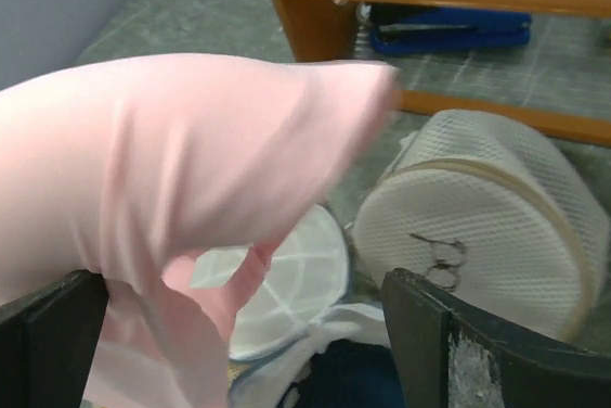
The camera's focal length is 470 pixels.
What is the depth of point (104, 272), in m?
0.136
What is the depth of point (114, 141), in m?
0.122
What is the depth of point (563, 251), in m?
0.269
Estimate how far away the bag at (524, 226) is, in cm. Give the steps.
Actual span ≈ 15.2 cm
Opposite edges: (379, 181), (607, 252)
Apparent span = √((607 - 379)² + (252 - 181)²) = 239 px
Depth = focal length · actual span / apparent span = 470 · 15.2 / 239 = 29.9 cm
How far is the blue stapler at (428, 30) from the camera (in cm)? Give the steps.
Actual span ≈ 15.0 cm
Opposite edges: (371, 30), (529, 30)
Apparent span = 529 - 371 = 158 px
Depth = focal length · actual span / apparent span = 470 · 15.0 / 158 = 44.6 cm
